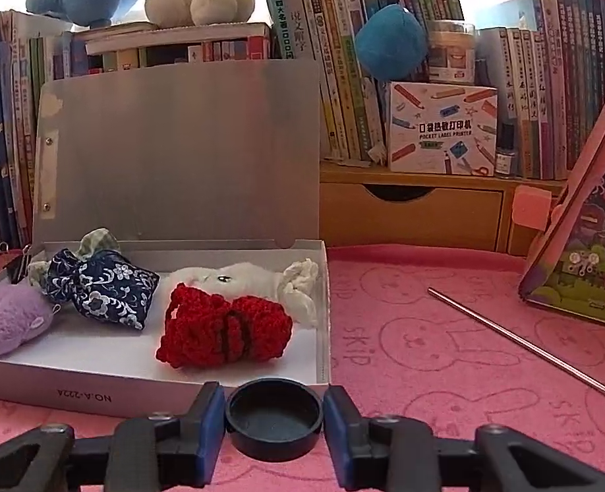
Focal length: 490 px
metal rod visible? Answer: Yes
Need depth of the spot at pixel (x=171, y=442) from the camera. Use cm. Answer: 9.2 centimetres
